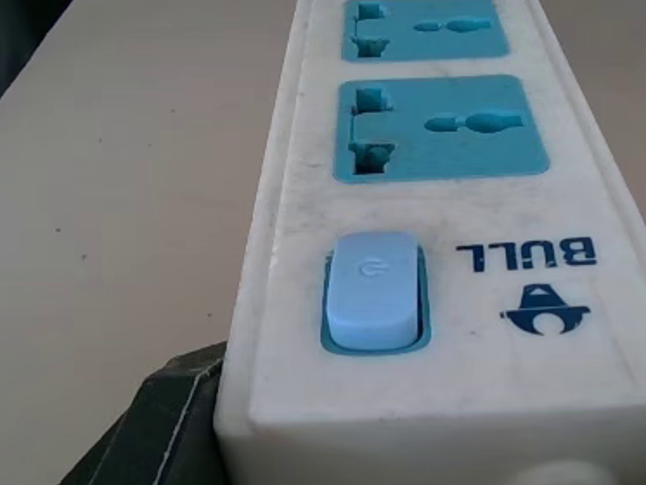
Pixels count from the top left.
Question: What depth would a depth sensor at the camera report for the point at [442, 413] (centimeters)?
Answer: The camera is 6.7cm from the point at [442, 413].

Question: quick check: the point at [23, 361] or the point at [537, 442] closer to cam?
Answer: That would be the point at [537, 442].

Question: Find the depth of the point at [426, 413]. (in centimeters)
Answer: Close to 6.7cm.

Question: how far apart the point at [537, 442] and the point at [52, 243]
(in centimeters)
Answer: It's about 11.7cm.

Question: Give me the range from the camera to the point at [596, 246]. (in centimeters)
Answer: The depth is 8.4cm.

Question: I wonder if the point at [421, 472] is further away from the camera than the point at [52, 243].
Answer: no

